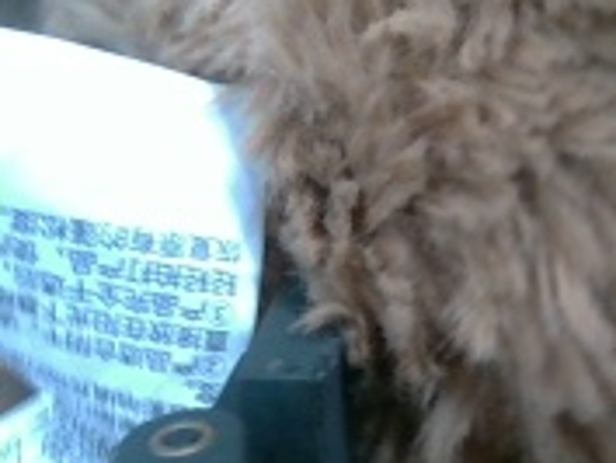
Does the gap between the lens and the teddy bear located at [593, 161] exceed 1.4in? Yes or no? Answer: Yes
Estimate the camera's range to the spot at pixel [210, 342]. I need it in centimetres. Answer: 9.5cm
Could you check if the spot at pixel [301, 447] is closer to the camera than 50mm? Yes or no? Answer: No
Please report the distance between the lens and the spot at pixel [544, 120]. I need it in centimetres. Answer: 7.9cm
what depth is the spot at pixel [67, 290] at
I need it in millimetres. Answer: 101mm
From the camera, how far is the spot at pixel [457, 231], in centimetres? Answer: 8.1cm
